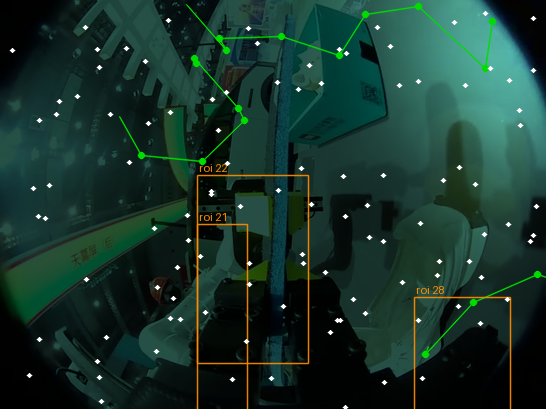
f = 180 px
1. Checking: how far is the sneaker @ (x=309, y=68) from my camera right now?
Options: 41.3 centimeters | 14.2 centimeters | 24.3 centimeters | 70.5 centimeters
41.3 centimeters
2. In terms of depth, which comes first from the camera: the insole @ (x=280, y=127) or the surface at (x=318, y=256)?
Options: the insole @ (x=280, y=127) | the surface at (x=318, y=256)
the insole @ (x=280, y=127)
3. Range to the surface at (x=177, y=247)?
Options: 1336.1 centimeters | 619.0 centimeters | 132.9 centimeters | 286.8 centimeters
619.0 centimeters
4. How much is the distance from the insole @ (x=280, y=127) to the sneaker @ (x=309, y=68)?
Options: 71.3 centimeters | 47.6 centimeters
47.6 centimeters
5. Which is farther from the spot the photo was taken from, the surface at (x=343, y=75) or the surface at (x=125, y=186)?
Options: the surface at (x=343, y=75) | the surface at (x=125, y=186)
the surface at (x=125, y=186)
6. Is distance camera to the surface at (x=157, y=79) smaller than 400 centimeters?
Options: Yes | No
No
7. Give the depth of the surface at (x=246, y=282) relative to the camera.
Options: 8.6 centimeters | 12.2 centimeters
8.6 centimeters
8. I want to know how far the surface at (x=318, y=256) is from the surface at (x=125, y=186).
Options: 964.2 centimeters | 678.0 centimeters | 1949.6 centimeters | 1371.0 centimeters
678.0 centimeters
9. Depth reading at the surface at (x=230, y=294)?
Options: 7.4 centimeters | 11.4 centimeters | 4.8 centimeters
7.4 centimeters
